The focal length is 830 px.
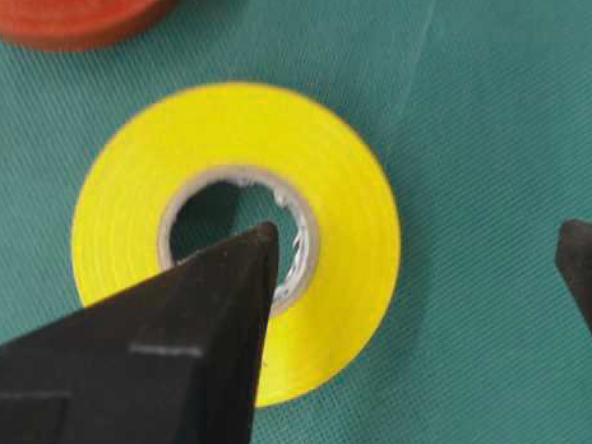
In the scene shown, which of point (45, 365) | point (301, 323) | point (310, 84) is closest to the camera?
point (45, 365)

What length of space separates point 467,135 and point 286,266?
56 mm

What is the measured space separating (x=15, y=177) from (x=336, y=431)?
99mm

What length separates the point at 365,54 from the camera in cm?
20.8

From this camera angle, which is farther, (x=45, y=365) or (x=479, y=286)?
(x=479, y=286)

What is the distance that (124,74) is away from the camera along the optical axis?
0.662 feet

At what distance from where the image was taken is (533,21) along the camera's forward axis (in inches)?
8.37

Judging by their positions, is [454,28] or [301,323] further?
[454,28]

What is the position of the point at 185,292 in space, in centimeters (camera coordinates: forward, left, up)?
(10.8, 1.4, -0.9)

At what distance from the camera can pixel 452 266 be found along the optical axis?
0.209 metres

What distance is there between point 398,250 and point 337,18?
6.2 cm

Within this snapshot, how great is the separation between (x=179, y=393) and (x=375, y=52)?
5.72 inches

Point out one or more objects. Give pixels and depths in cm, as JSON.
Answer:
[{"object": "yellow tape", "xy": [355, 234], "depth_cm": 18.8}]

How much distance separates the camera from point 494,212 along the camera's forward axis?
21.0 centimetres

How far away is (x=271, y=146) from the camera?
187mm

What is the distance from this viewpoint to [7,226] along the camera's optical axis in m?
0.198

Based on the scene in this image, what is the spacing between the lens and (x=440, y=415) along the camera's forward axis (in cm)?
20.8

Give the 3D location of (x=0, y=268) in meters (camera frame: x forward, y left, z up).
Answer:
(0.197, 0.071, -0.011)
